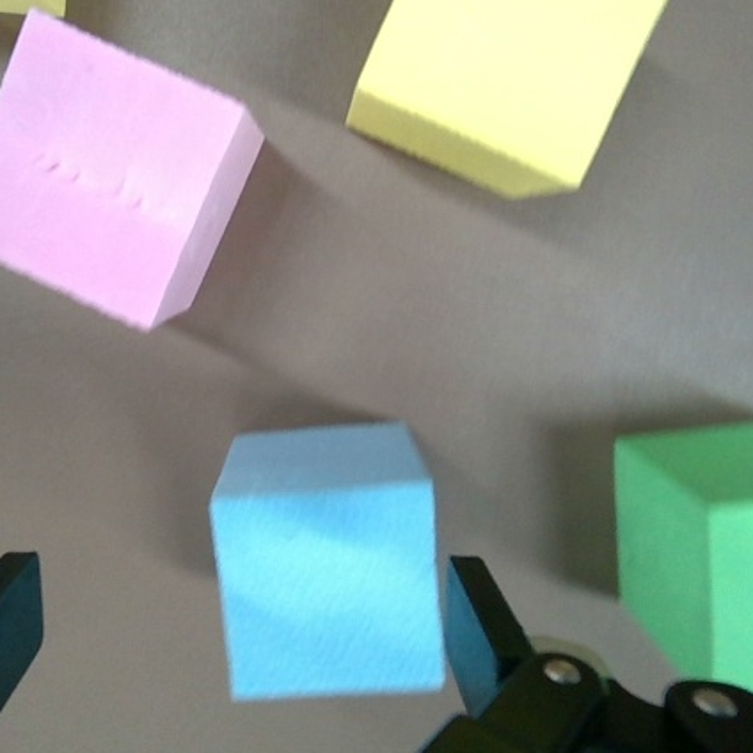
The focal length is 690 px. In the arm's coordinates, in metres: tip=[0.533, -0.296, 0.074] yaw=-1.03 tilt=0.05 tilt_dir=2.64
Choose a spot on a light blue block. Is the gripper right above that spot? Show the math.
Light blue block: at (329, 560)
Where the gripper would land: (251, 557)
Offset right in the image ≈ 0.021 m
Offset up in the image ≈ 0.000 m
Image right, in the arm's axes = (cos(yaw), sin(yaw)) = (cos(-1.03), sin(-1.03)) = (0.515, -0.857)
Image up, in the arm's axes = (-sin(yaw), cos(yaw)) = (0.857, 0.515)
Move = offset right · image right + offset up · image up = 0.021 · (0.515, -0.857) + 0.000 · (0.857, 0.515) = (0.011, -0.018) m
Goal = tip + move = (0.533, -0.296) + (0.011, -0.018) = (0.544, -0.314) m
Length of the move = √(0.011² + (-0.018)²) = 0.021 m
Lined up (within 0.02 m)? 0.021 ≥ 0.02, so no
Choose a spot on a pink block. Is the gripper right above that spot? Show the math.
Pink block: at (105, 167)
Where the gripper would land: (251, 557)
Offset right in the image ≈ -0.035 m
Offset up in the image ≈ 0.104 m
Image right, in the arm's axes = (cos(yaw), sin(yaw)) = (cos(-1.03), sin(-1.03)) = (0.515, -0.857)
Image up, in the arm's axes = (-sin(yaw), cos(yaw)) = (0.857, 0.515)
Move = offset right · image right + offset up · image up = -0.035 · (0.515, -0.857) + 0.104 · (0.857, 0.515) = (0.071, 0.084) m
Goal = tip + move = (0.533, -0.296) + (0.071, 0.084) = (0.604, -0.212) m
Length of the move = √(0.071² + 0.084²) = 0.110 m
Lined up (within 0.02 m)? 0.110 ≥ 0.02, so no
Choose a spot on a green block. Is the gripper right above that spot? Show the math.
Green block: at (743, 560)
Where the gripper would land: (251, 557)
Offset right in the image ≈ 0.131 m
Offset up in the image ≈ -0.002 m
Image right, in the arm's axes = (cos(yaw), sin(yaw)) = (cos(-1.03), sin(-1.03)) = (0.515, -0.857)
Image up, in the arm's axes = (-sin(yaw), cos(yaw)) = (0.857, 0.515)
Move = offset right · image right + offset up · image up = 0.131 · (0.515, -0.857) + (-0.002) · (0.857, 0.515) = (0.066, -0.113) m
Goal = tip + move = (0.533, -0.296) + (0.066, -0.113) = (0.599, -0.409) m
Length of the move = √(0.066² + (-0.113)²) = 0.131 m
Lined up (within 0.02 m)? 0.131 ≥ 0.02, so no
